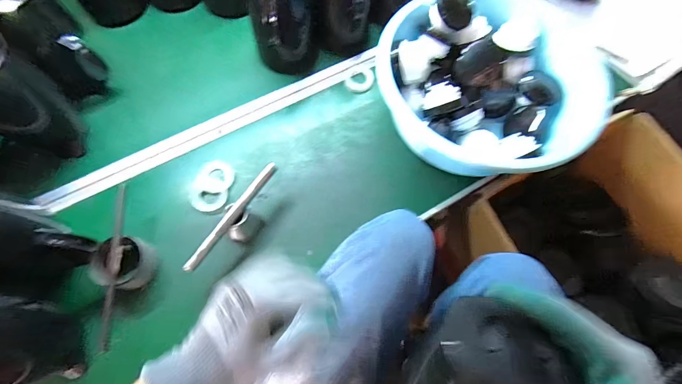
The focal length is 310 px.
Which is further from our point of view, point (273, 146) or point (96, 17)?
point (96, 17)

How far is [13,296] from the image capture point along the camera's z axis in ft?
1.371

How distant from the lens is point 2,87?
48.4cm

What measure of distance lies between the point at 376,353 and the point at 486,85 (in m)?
0.536

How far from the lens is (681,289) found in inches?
24.45

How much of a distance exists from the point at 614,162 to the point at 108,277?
3.185ft

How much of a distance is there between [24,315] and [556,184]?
1046 millimetres

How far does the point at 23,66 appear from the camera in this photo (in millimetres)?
510

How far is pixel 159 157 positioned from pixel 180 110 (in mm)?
192

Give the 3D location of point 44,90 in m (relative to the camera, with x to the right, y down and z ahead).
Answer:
(-0.511, -0.176, 0.542)

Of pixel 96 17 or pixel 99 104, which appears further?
pixel 96 17

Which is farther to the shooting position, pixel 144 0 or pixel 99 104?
pixel 144 0

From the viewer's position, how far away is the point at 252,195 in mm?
502

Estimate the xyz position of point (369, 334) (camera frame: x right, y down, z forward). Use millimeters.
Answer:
(34, 172, 380)

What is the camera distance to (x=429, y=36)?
57.4 centimetres

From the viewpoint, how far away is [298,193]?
57.6 centimetres

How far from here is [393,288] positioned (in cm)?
38.1

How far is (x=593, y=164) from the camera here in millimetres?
716

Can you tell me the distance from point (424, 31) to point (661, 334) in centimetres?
77.4

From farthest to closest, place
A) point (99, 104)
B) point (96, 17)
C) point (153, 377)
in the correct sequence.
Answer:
point (96, 17) → point (99, 104) → point (153, 377)

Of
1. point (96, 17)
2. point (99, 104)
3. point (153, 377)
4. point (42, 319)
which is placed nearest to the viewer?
point (153, 377)

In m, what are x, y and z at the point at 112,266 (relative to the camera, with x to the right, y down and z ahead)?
(-0.331, 0.108, 0.454)

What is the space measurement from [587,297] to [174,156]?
3.135 feet
